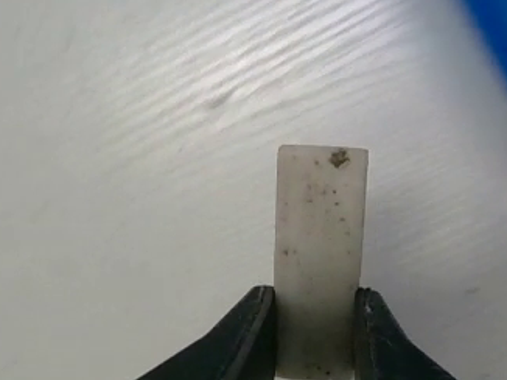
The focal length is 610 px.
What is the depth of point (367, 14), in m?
0.225
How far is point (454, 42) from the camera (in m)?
0.226
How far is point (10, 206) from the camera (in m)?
0.234
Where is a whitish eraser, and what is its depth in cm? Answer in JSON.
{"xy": [321, 179], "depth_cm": 14.3}
